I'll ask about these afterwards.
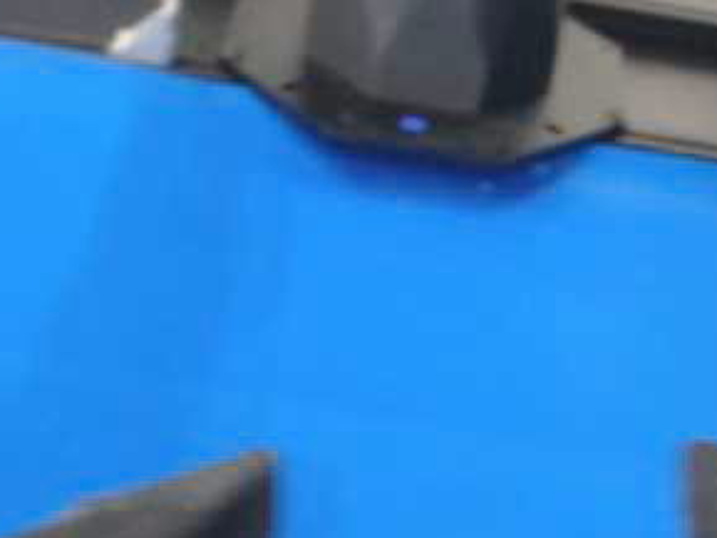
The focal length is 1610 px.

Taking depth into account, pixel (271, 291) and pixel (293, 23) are 20.8 cm apart.
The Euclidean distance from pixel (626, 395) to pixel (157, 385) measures 18.4 cm.
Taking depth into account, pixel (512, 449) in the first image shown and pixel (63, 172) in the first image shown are 24.4 cm apart.
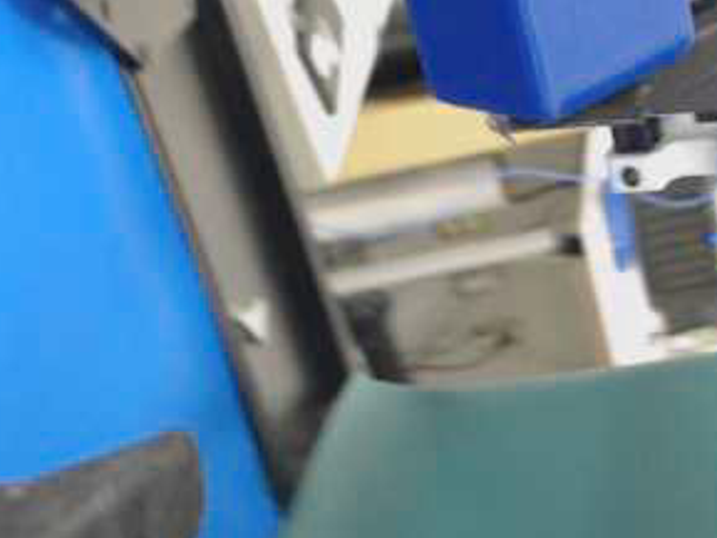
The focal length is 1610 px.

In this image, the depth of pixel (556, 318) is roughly 317.1 cm.
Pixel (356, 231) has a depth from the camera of 269.7 cm.
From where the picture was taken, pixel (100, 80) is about 76.3 cm away.
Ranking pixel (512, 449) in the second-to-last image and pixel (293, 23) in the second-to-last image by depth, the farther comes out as pixel (293, 23) in the second-to-last image.
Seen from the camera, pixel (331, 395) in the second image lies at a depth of 99.5 cm.
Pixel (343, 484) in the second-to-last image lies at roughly 57.6 cm from the camera.
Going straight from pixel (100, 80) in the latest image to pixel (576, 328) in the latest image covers 247.5 cm.
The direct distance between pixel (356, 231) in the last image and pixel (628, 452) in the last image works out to 183.7 cm.
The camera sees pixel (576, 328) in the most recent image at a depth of 316.9 cm.
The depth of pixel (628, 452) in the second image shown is 87.3 cm.
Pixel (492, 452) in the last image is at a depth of 90.9 cm.
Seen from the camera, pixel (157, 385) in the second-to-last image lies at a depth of 60.7 cm.
